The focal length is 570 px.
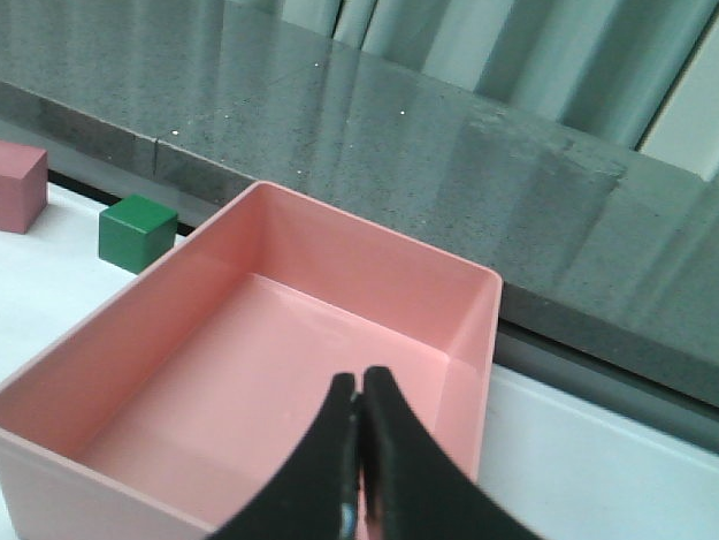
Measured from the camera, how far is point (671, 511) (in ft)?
1.565

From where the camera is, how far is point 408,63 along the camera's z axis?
1115mm

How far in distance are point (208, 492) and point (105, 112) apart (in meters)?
0.383

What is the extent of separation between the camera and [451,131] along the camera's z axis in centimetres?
83.6

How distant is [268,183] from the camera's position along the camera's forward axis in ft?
1.699

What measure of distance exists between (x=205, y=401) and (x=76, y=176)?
1.045 ft

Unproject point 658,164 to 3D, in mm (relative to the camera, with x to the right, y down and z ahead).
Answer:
(542, -192, 1033)

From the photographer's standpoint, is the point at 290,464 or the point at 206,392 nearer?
the point at 290,464

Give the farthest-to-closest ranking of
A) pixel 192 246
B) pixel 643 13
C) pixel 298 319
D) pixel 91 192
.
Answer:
1. pixel 643 13
2. pixel 91 192
3. pixel 298 319
4. pixel 192 246

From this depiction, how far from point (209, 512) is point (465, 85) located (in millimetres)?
927

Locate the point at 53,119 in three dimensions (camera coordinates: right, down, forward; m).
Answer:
(-0.300, -0.148, 0.556)

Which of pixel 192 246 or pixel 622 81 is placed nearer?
pixel 192 246

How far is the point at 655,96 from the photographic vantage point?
1.014 meters

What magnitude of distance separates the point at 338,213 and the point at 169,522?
31.1 centimetres

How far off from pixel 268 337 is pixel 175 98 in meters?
0.311

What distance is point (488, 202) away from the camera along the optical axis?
25.78 inches

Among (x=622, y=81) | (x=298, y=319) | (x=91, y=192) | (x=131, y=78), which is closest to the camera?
(x=298, y=319)

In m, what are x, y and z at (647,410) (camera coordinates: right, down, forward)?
(0.275, 0.134, 0.551)

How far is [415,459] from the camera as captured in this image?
0.080 metres

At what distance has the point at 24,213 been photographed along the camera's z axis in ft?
1.702

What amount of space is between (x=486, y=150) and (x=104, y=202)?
1.669 feet

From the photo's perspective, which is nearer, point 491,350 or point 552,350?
point 491,350

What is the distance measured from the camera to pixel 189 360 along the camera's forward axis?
0.450m
